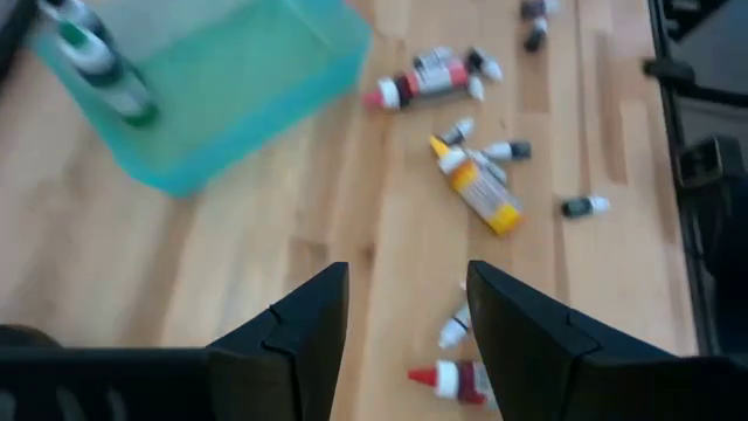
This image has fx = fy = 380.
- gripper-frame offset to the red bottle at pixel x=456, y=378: Right 6 cm, down 18 cm, forward 15 cm.
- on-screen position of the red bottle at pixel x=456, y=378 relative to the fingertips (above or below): Below.
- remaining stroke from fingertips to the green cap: 23 cm.
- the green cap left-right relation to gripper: Left.
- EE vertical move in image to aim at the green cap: Up.
